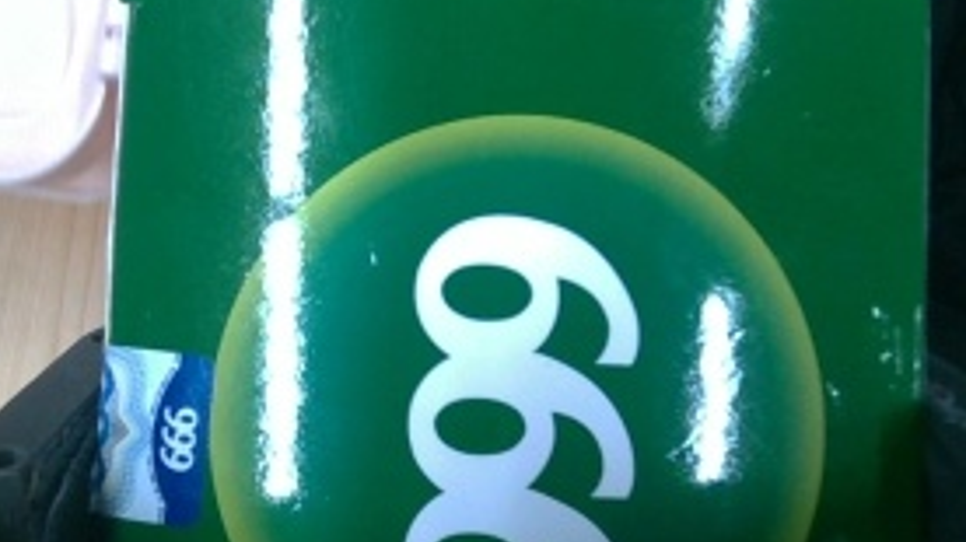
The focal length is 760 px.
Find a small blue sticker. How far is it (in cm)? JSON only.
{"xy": [148, 477], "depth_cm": 7.1}
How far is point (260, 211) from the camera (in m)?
0.071
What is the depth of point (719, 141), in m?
0.071
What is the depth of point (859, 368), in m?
0.071
